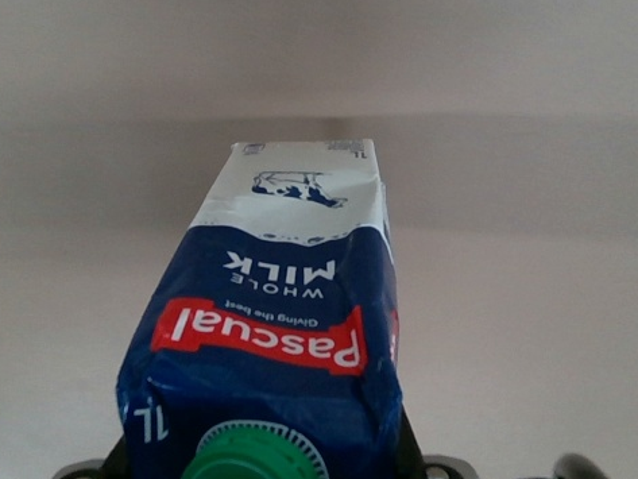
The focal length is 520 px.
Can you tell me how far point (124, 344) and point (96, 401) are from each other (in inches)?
3.88

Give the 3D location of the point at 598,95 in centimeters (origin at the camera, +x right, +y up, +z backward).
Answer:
(16.0, 8.3, -30.0)

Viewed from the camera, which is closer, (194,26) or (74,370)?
(194,26)

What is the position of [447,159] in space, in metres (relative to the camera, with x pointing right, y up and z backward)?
(0.081, 0.051, -0.334)

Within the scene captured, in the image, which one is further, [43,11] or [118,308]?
[118,308]

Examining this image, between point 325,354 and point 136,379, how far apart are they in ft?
0.134

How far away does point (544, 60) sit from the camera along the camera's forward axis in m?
0.293

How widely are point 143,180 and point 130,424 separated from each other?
28.6 centimetres

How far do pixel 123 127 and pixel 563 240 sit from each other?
1.009ft

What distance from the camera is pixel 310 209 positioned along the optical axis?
187mm

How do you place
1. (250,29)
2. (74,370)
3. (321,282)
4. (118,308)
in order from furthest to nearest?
(74,370)
(118,308)
(250,29)
(321,282)

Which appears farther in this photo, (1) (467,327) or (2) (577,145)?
(1) (467,327)

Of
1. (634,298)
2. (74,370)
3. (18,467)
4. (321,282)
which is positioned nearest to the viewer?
(321,282)

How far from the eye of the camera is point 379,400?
0.110m

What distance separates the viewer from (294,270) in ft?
0.490

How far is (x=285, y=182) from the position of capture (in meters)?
0.212

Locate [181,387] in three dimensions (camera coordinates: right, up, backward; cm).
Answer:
(-2.8, -3.1, -10.7)

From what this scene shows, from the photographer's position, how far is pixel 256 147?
0.849 feet

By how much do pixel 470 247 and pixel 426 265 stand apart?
1.30 inches

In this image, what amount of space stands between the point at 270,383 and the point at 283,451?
0.013 meters

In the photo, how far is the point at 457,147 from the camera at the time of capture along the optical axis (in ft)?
1.077

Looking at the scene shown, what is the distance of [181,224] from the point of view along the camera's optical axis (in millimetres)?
388

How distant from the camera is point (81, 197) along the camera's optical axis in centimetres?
38.6
